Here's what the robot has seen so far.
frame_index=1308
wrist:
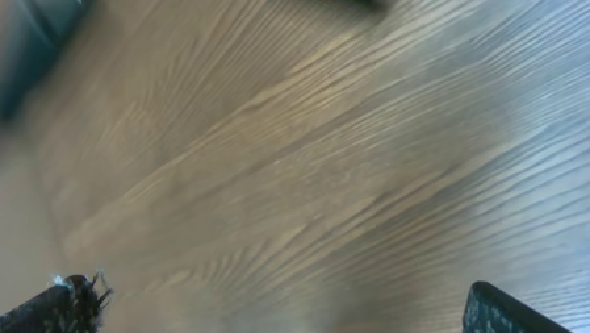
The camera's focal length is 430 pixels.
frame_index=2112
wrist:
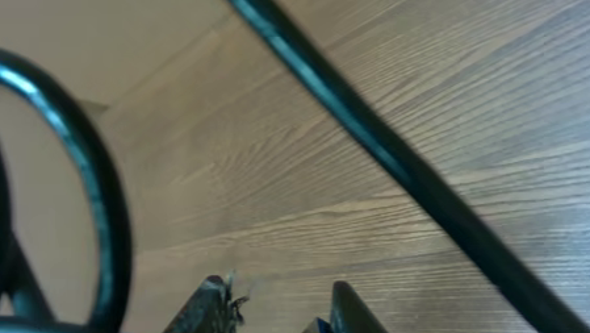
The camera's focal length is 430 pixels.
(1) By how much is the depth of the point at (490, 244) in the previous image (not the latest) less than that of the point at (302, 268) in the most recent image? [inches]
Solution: 7.2
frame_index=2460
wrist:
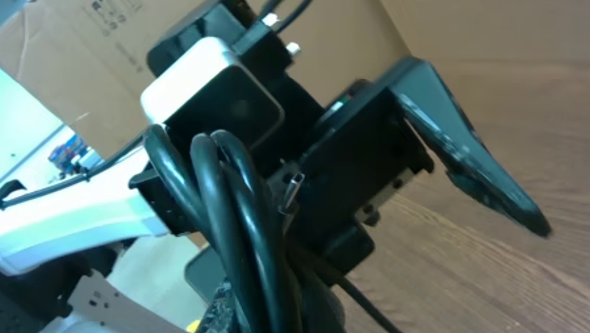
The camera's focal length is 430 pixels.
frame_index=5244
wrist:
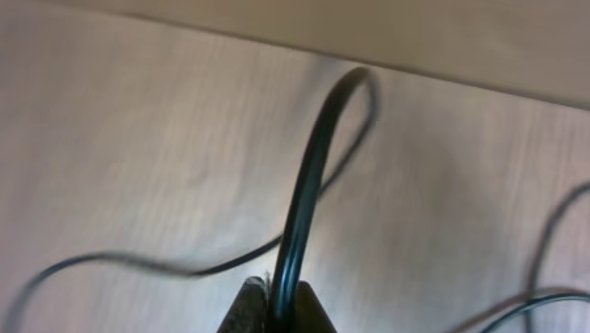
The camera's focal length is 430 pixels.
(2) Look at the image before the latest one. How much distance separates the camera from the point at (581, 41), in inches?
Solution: 28.7
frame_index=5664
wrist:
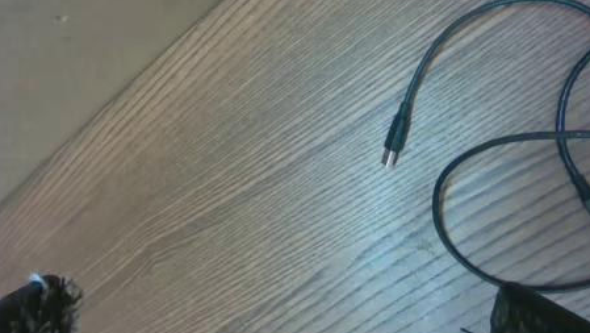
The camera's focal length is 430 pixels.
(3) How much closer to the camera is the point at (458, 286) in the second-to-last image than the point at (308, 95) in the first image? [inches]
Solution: 6.4
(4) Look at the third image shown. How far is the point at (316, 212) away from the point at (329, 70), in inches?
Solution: 38.8
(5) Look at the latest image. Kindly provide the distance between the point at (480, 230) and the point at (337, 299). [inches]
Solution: 4.8
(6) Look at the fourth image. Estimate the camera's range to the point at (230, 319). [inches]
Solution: 2.9
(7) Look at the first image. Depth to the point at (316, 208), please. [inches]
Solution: 19.2
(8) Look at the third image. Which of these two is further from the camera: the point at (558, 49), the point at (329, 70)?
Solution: point at (329, 70)
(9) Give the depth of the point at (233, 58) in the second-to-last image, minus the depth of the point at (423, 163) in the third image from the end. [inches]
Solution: 4.8
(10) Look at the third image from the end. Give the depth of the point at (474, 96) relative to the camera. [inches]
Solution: 34.5
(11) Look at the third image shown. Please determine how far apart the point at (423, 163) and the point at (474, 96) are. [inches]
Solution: 29.1
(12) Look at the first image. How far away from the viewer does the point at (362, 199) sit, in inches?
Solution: 17.6
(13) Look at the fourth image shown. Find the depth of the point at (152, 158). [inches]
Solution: 13.1
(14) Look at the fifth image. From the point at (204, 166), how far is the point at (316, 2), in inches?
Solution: 7.1
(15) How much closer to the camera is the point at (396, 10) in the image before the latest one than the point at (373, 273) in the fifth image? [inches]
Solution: 4.1
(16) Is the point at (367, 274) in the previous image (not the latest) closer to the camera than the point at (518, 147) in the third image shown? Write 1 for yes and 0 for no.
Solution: 1
